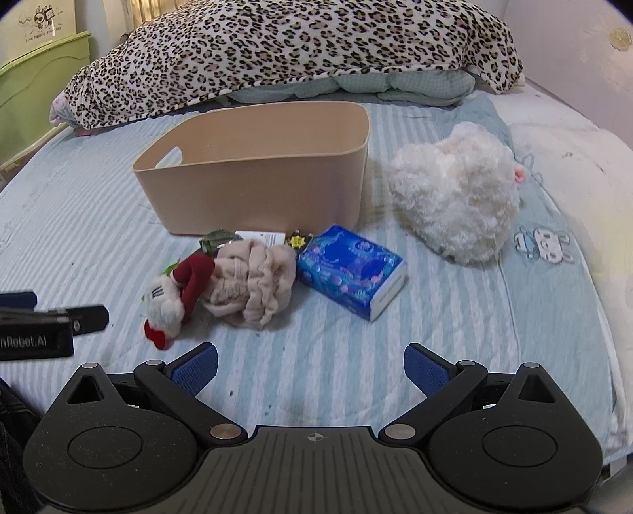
[request] Give the pixel coordinates of a blue tissue pack.
[reply] (350, 269)
[request] At which pixel can you see a beige crumpled cloth, and how far away, in meters?
[reply] (253, 285), 0.25 m
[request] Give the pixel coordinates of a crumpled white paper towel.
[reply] no crumpled white paper towel in view
[request] Locate the beige bin and estimate the distance from the camera (meters).
[reply] (253, 190), 0.30 m
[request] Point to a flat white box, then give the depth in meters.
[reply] no flat white box visible
